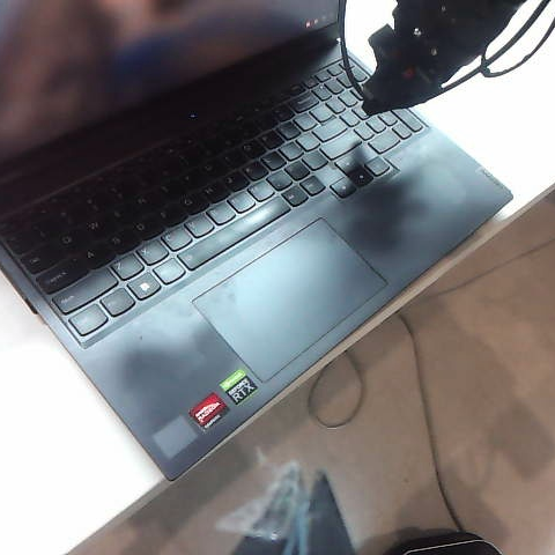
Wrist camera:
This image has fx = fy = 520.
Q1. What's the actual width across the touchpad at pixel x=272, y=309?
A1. 0.073 meters

